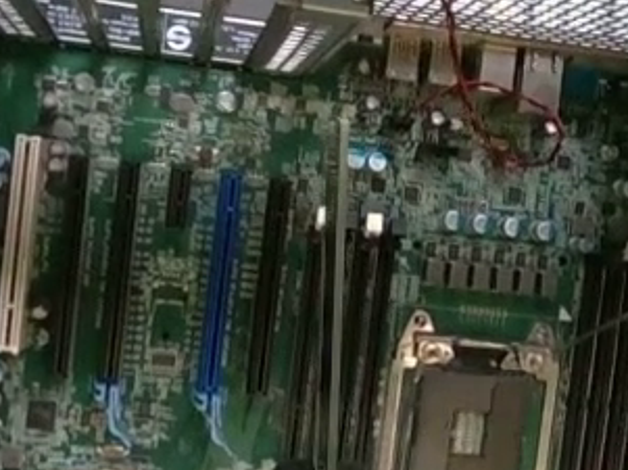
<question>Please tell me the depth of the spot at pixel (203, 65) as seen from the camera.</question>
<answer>~34.0cm</answer>
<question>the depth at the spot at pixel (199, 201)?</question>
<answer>~34.3cm</answer>
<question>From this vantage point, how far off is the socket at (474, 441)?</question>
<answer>~36.7cm</answer>
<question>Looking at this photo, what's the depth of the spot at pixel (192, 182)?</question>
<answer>~34.2cm</answer>
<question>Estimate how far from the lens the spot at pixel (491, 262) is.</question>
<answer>~36.6cm</answer>
